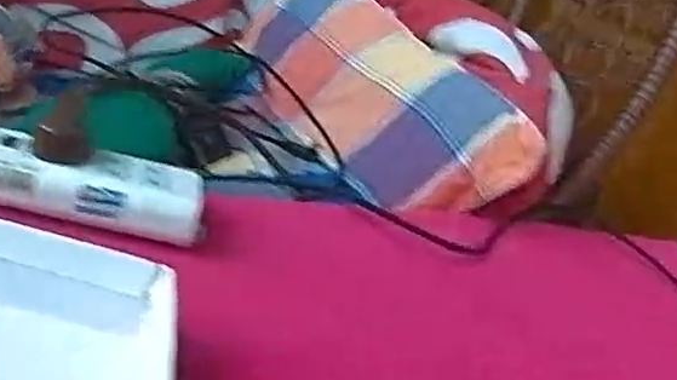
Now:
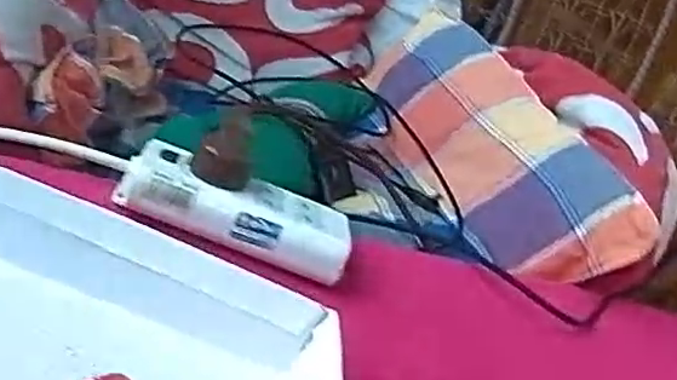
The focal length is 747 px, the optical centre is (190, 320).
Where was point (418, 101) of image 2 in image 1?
[291, 54]
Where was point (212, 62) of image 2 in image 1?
[82, 48]
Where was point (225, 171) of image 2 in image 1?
[64, 147]
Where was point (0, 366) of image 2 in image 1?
out of view
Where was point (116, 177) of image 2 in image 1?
out of view
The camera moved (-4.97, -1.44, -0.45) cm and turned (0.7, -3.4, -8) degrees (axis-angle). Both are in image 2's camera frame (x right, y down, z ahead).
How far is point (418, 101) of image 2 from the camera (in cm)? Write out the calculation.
Match in image 1: (291, 54)
Lens distortion: too large to triangulate
Depth ≈ 68.3 cm
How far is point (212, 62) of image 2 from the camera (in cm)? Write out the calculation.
Match in image 1: (82, 48)
Lens distortion: too large to triangulate
Depth ≈ 74.5 cm
